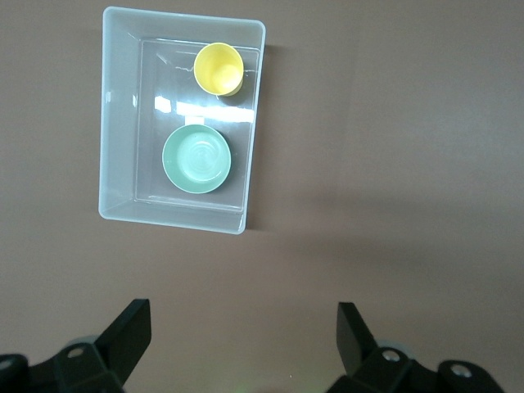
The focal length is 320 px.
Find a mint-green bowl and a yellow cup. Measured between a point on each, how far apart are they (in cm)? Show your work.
Mint-green bowl: pixel (197, 160), depth ≈ 59.3 cm
Yellow cup: pixel (219, 69), depth ≈ 56.0 cm
Offset across the image ≈ 16.3 cm
Depth offset = 59.3 - 56.0 = 3.3 cm
Total distance = sqrt(offset across the image^2 + depth offset^2) = sqrt(16.3^2 + 3.3^2) = 16.6 cm
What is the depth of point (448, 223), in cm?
59.2
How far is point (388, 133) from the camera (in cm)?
57.0
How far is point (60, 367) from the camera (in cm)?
9.8
